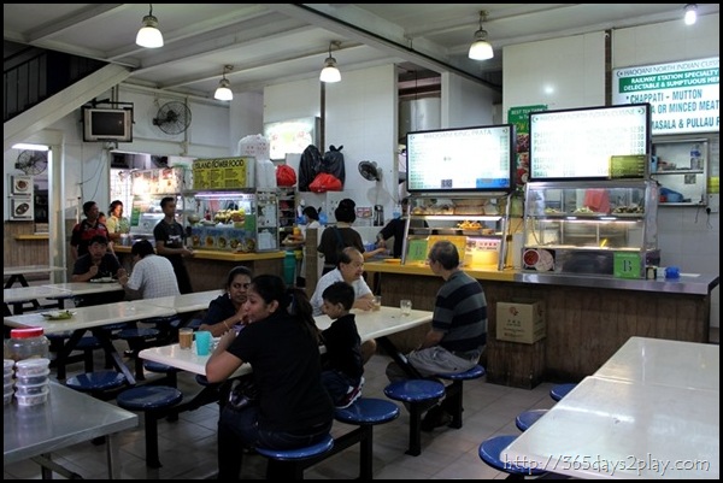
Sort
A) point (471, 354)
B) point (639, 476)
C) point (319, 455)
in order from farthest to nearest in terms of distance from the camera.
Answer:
point (471, 354), point (319, 455), point (639, 476)

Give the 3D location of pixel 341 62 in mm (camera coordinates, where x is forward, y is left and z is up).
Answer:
(9898, 330, 2984)

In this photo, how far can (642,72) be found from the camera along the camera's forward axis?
7570 mm

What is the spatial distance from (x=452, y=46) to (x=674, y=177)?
3666 mm

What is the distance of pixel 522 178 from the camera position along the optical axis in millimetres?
8062

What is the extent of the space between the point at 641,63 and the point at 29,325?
7.39 m

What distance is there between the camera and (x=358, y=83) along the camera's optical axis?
1016 cm

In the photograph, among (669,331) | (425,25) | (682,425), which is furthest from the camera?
(425,25)

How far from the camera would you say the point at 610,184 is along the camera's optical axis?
5238 millimetres

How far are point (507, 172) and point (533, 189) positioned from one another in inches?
12.5

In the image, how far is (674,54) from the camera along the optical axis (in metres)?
7.36

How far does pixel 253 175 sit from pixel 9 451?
5945 millimetres

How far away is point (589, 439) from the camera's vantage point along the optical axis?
2002 millimetres

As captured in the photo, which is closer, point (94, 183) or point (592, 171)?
point (592, 171)

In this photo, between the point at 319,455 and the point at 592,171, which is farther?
the point at 592,171

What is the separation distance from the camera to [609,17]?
7523 millimetres

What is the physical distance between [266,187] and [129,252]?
9.51 feet

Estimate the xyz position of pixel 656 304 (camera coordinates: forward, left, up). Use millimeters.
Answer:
(4996, -2472, -526)

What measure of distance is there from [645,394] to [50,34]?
8476 mm

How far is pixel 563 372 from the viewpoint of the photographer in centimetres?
543

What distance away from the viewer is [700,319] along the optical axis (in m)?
4.78

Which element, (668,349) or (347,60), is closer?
(668,349)

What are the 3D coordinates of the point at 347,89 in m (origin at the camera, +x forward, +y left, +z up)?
(10.32, 0.24, 2.63)
